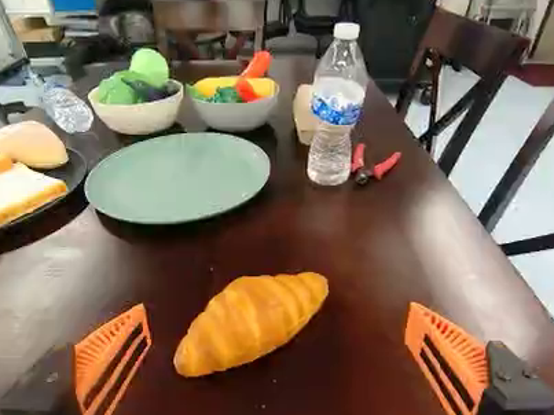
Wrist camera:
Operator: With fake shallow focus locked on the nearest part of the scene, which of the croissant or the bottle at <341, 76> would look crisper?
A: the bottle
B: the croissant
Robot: B
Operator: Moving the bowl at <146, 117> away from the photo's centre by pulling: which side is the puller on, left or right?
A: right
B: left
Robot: B
